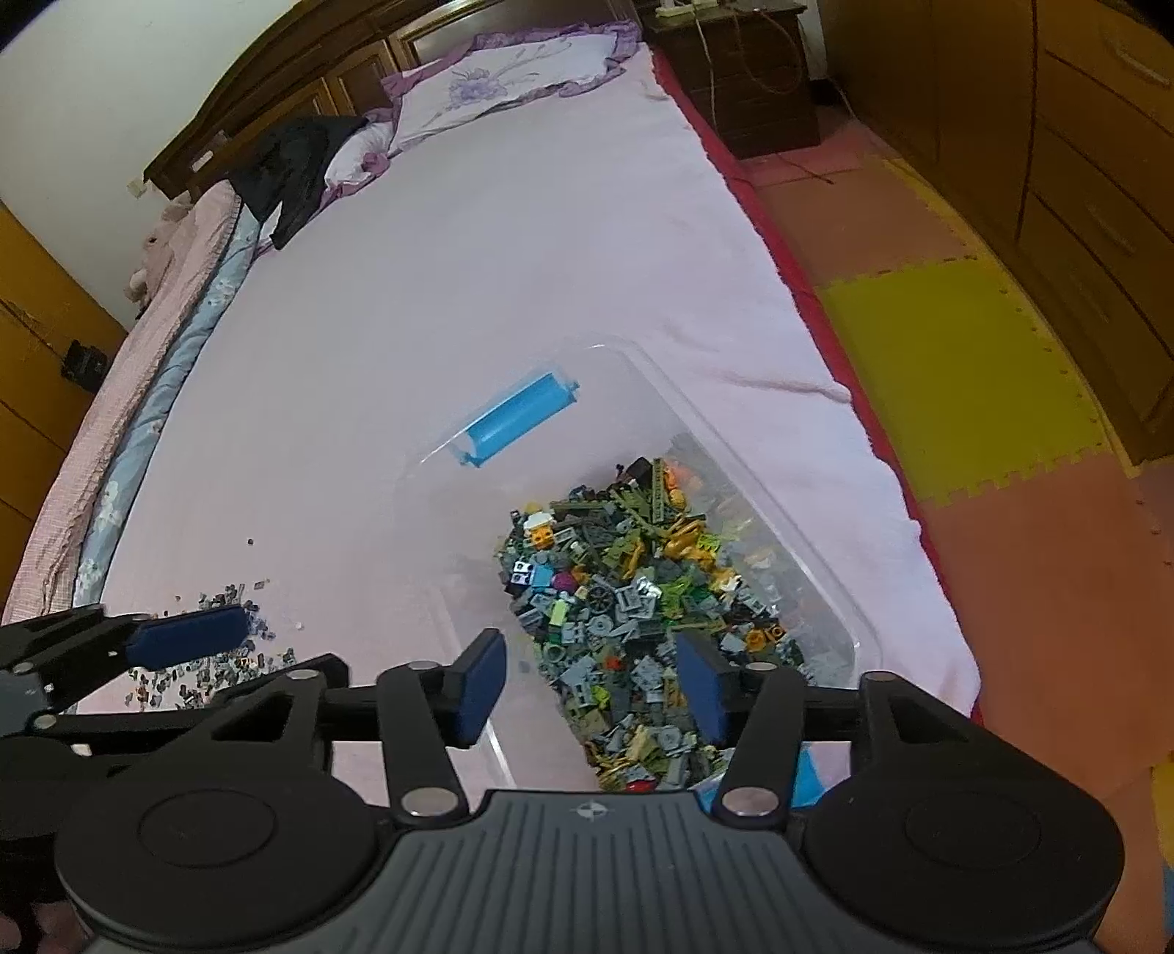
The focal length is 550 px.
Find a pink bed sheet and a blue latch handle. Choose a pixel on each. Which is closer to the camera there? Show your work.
Pink bed sheet: at (478, 243), depth ≈ 77.4 cm
Blue latch handle: at (518, 419), depth ≈ 39.4 cm
Compare the depths: 39.4 < 77.4
Closer to the camera: blue latch handle
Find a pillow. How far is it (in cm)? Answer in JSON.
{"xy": [514, 74], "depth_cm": 118.5}
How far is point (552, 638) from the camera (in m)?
0.365
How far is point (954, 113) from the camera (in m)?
0.835
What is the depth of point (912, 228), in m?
1.117
